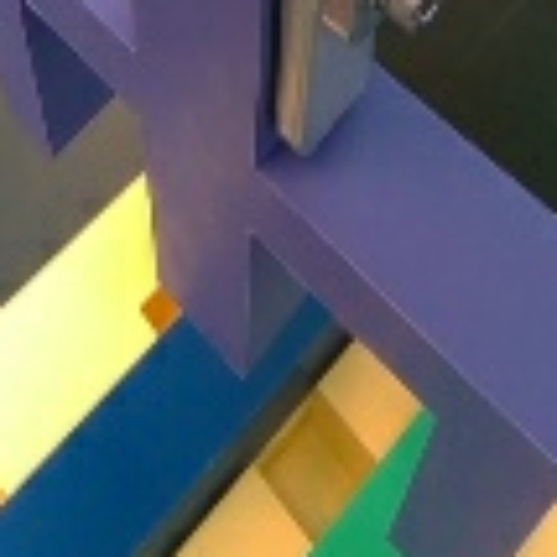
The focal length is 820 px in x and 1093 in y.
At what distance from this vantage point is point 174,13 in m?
0.138

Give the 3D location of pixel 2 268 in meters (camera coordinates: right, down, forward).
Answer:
(-0.130, -0.004, 0.372)

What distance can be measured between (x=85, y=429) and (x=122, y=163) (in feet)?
0.517

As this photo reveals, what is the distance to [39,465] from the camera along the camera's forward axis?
10.12 inches

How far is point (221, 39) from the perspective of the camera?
13.2 centimetres

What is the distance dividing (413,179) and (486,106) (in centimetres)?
22.5

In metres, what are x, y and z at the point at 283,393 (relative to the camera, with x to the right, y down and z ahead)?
(0.001, 0.029, 0.284)

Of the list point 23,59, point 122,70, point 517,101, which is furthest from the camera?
point 517,101

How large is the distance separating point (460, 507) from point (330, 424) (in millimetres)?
153

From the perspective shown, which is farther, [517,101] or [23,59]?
[517,101]

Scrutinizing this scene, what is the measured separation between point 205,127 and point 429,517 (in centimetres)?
7.5

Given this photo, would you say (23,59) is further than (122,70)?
Yes

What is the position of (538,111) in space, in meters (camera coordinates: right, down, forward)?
(0.105, -0.052, 0.341)

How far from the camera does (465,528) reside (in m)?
0.163

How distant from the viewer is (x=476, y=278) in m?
0.141

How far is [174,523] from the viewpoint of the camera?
268 mm

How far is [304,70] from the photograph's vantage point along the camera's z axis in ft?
0.416

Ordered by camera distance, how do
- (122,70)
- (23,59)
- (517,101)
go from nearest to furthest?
(122,70) → (23,59) → (517,101)

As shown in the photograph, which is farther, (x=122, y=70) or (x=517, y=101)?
(x=517, y=101)

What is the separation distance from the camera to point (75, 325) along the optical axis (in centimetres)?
30.5

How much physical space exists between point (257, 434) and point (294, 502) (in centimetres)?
3.5

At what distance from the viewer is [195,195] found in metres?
0.170

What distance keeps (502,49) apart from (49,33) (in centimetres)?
20.7
